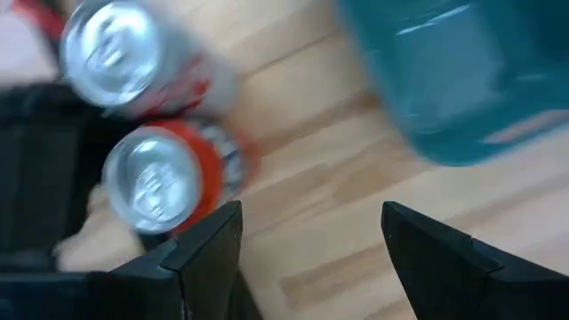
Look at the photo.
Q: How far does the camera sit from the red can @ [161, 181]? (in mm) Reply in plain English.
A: The red can @ [161, 181] lies at roughly 151 mm from the camera.
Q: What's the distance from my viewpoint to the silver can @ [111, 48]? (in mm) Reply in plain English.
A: From the lens, the silver can @ [111, 48] is about 136 mm away.
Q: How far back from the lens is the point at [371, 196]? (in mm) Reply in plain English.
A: The camera is separated from the point at [371, 196] by 257 mm.
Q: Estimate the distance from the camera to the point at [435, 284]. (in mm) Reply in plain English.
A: In camera coordinates, the point at [435, 284] has a depth of 75 mm.
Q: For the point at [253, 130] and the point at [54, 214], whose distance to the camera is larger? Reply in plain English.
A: Of the point at [253, 130] and the point at [54, 214], the one with the larger depth is the point at [253, 130].
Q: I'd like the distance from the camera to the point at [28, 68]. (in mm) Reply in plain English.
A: Relative to the camera, the point at [28, 68] sits at a depth of 296 mm.
